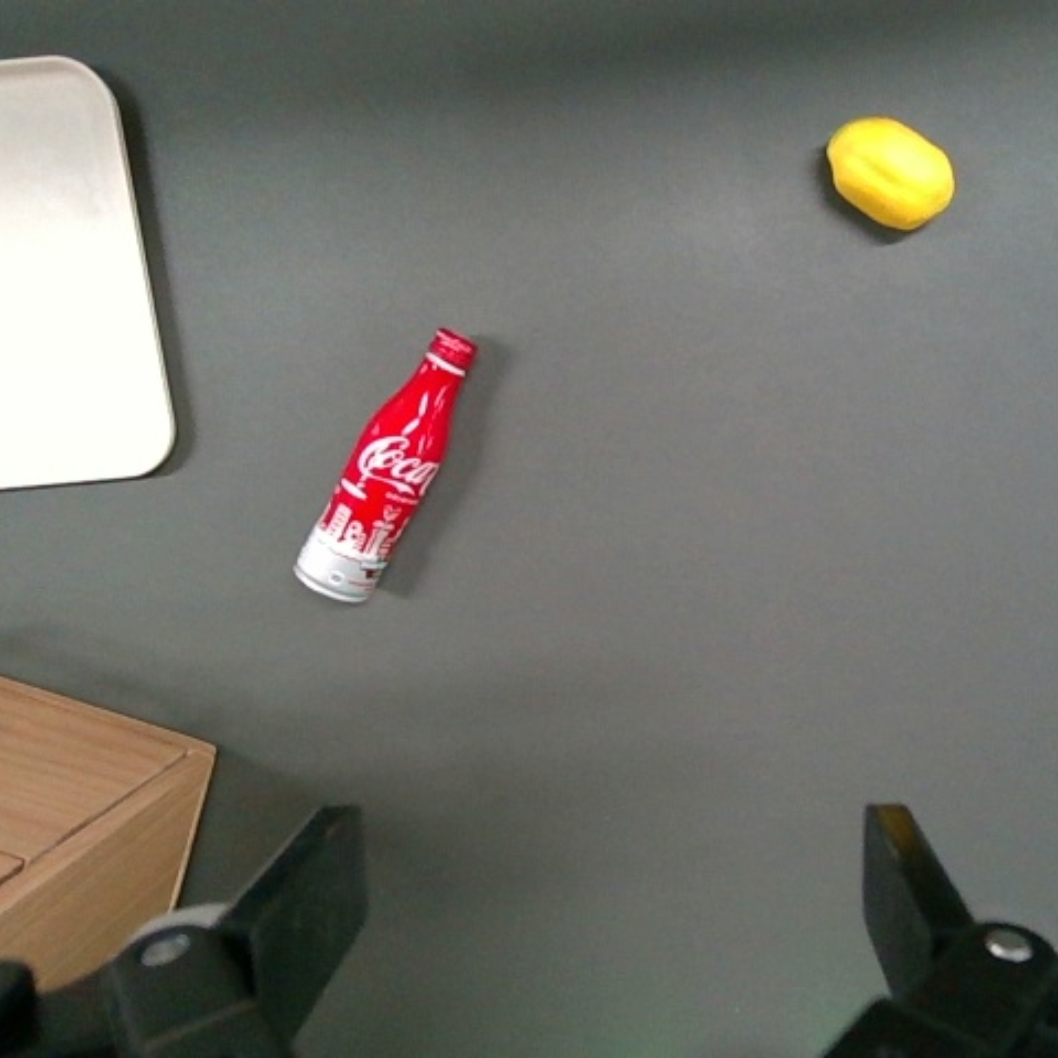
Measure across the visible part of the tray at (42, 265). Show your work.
Real size ≈ 27.4 cm
Opposite edges: (59, 58), (59, 483)
Apparent size = 483 - 58 = 425 px
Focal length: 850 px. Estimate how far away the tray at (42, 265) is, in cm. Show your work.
Depth = focal length * real size / apparent size = 850 * 27.4 / 425 = 54.8 cm
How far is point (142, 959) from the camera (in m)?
0.098
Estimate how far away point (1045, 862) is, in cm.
62.7
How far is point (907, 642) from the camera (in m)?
0.599
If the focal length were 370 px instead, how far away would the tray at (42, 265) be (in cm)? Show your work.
Depth = focal length * real size / apparent size = 370 * 27.4 / 425 = 23.9 cm
